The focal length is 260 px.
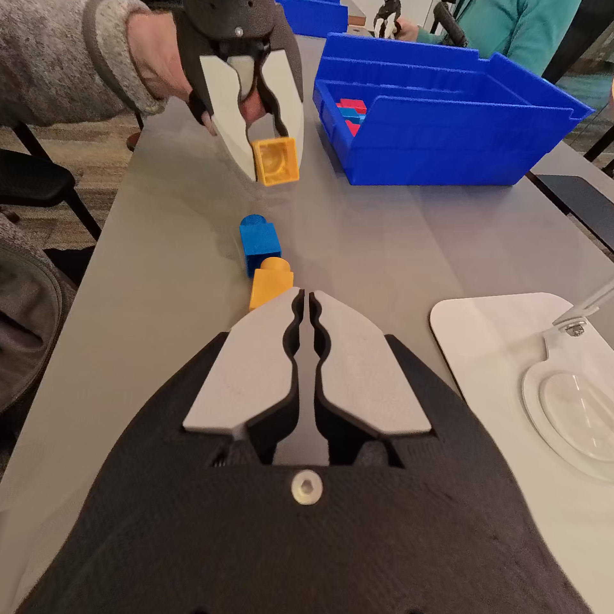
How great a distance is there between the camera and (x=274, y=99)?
22.3cm

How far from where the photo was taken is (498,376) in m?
0.212

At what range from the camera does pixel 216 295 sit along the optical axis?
8.97 inches

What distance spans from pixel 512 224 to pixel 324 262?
0.269 m

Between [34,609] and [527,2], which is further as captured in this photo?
[527,2]

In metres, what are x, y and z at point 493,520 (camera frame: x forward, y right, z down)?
(0.049, 0.036, 0.041)

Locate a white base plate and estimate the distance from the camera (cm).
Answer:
[482,332], 23.4 cm

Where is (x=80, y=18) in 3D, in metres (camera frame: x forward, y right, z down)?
(0.236, -0.207, -0.264)

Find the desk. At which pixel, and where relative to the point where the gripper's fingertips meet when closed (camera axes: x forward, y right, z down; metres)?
(166,299), offset (0.075, -0.120, 0.001)

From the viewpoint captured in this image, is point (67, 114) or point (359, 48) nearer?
point (67, 114)

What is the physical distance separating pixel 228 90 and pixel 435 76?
1.301 feet

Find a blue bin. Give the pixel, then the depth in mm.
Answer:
[448,139], 304 mm

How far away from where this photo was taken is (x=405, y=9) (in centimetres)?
310.7

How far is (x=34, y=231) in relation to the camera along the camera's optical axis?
1.217 metres

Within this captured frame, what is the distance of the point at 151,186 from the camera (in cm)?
29.8

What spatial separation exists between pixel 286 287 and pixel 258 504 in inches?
6.46

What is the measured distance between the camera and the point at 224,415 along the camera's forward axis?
0.067 m

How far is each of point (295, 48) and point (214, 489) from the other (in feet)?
1.023

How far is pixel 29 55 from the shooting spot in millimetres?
247

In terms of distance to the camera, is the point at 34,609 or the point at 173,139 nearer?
the point at 34,609
